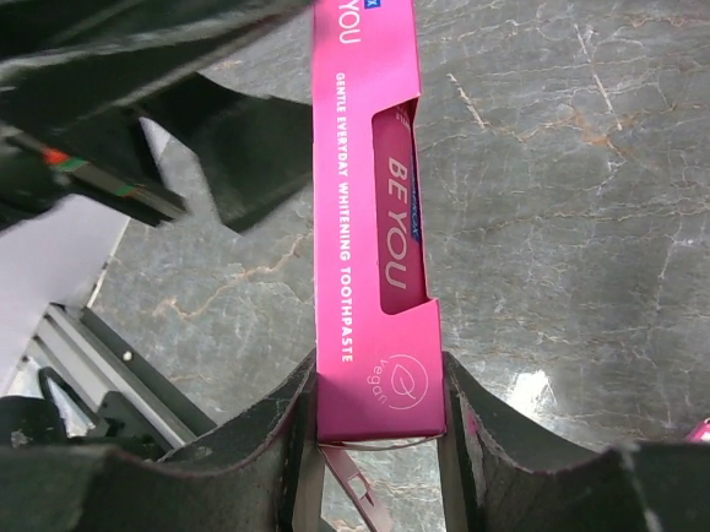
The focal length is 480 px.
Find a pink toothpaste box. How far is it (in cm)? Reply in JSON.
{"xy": [375, 315], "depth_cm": 12.1}
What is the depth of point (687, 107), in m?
0.271
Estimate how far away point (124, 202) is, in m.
0.174
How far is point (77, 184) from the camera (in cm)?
15.5
